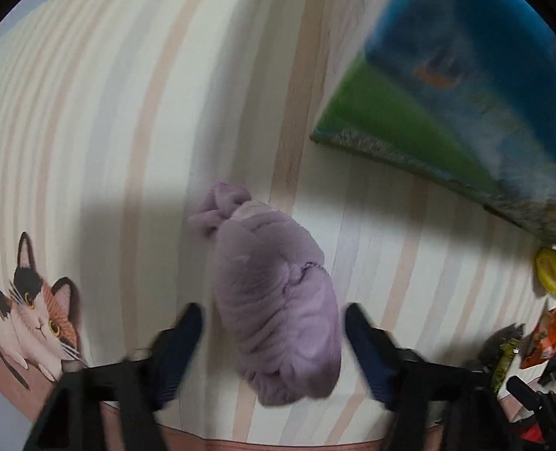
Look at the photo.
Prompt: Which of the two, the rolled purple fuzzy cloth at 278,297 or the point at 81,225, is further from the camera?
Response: The point at 81,225.

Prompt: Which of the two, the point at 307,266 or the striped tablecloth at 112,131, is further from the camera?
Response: The striped tablecloth at 112,131.

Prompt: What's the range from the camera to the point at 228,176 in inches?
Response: 4.6 in.

